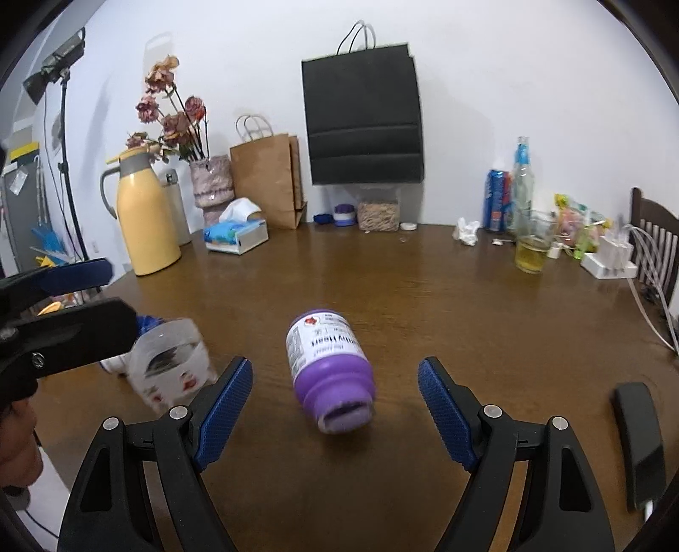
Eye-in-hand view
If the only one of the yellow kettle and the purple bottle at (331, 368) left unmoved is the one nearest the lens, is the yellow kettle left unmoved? no
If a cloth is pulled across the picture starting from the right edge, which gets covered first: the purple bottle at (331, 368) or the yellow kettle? the purple bottle
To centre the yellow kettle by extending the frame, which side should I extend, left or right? left
